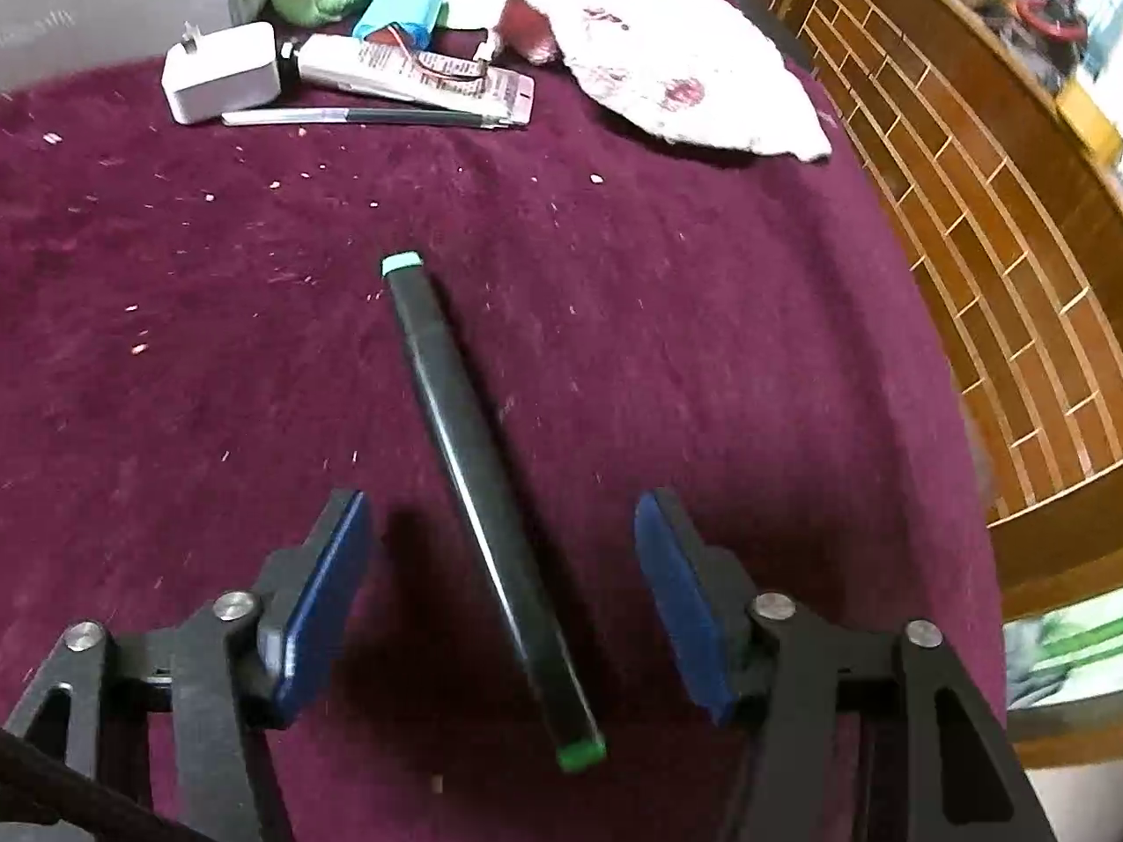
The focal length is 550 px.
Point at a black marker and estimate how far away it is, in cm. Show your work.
Pixel: (480, 482)
Endpoints: (466, 521), (517, 501)
Apparent size = √((517 - 466)² + (521 - 501)²) = 55 px
Actual size ≈ 1.3 cm
Depth = focal length × actual size / apparent size = 550 × 1.3 / 55 = 13.0 cm
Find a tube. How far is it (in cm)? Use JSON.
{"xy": [405, 72], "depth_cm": 20.2}
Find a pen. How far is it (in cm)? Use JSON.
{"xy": [361, 116], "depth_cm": 19.8}
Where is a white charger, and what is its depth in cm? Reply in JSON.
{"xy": [220, 72], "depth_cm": 17.7}
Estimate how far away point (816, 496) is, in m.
0.151
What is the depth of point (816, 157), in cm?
22.0
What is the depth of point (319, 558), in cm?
8.8
